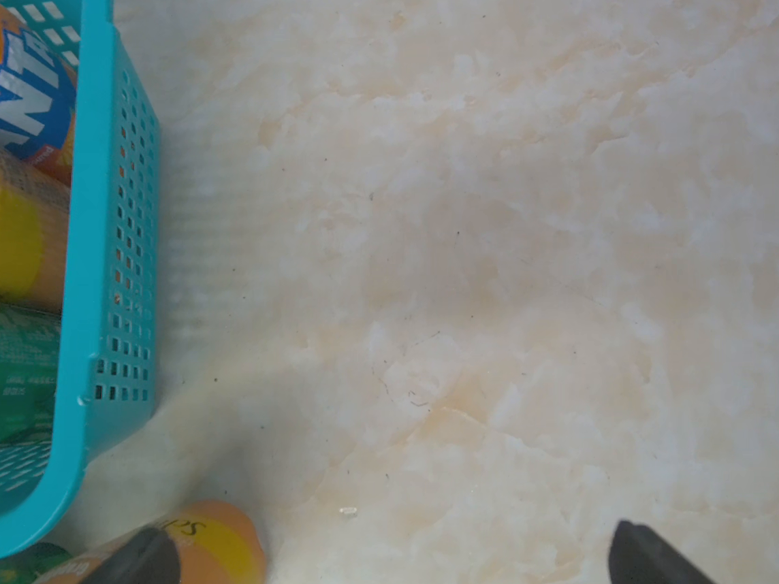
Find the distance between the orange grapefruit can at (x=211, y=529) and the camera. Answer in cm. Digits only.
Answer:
21.8
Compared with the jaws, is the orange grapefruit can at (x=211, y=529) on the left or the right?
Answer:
left
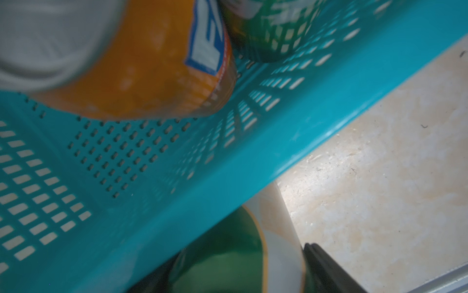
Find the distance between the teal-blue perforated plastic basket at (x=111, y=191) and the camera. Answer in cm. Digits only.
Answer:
16.8
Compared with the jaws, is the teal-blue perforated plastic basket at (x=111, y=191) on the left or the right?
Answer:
left
